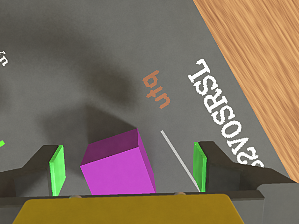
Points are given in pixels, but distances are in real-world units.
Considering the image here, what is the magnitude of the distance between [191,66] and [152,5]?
0.044 m

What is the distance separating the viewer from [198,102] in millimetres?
200

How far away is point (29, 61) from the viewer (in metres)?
0.188

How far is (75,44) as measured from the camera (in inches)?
7.36

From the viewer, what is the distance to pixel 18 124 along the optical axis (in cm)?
19.7

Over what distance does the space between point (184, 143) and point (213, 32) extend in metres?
0.072

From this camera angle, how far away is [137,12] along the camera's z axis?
0.184m

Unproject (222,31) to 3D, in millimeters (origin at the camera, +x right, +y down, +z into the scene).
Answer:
(44, -49, 191)

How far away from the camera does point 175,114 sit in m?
0.201

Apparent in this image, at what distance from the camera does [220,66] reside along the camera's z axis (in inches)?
7.68

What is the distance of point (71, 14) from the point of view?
18.3 cm

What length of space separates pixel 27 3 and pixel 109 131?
90 millimetres

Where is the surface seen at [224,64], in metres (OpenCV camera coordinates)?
(0.046, -0.030, 0.195)

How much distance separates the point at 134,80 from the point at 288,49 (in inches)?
3.82

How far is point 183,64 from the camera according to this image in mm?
193

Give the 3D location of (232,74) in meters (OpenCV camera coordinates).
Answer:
(0.051, -0.024, 0.197)
